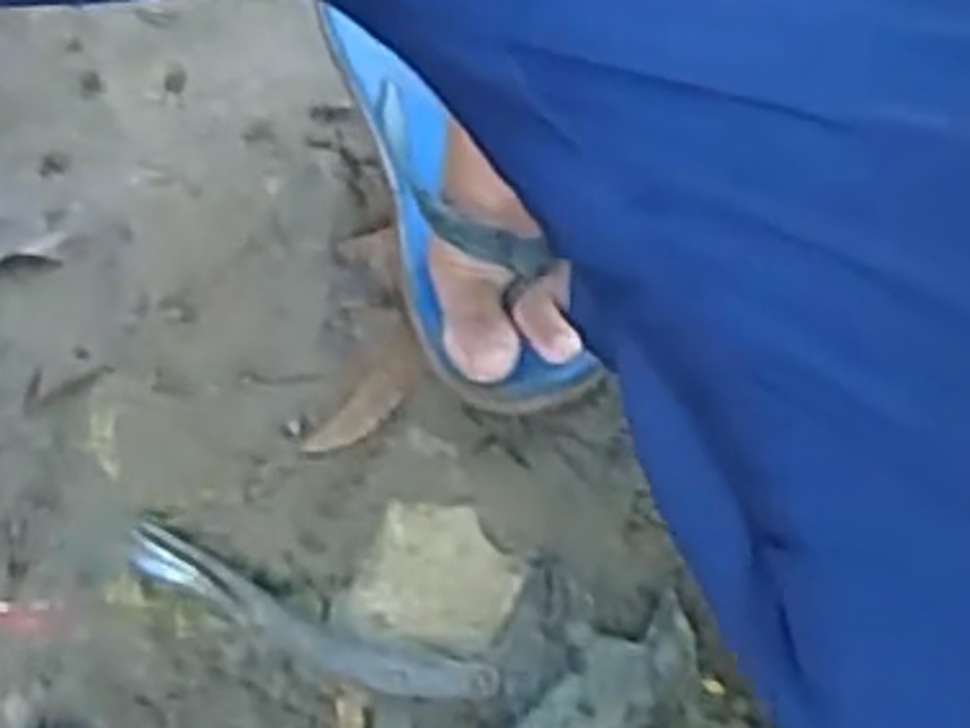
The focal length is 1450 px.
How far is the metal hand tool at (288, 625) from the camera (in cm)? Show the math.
Edge pixels: (128, 550), (485, 699)
Real span across the line of sight ≈ 14.8 cm
Span in pixels = √((485 − 128)² + (699 − 550)²) = 387 px
Distance from the camera = focal length × real span ÷ span in pixels = 1450 × 14.8 ÷ 387 = 55.5 cm
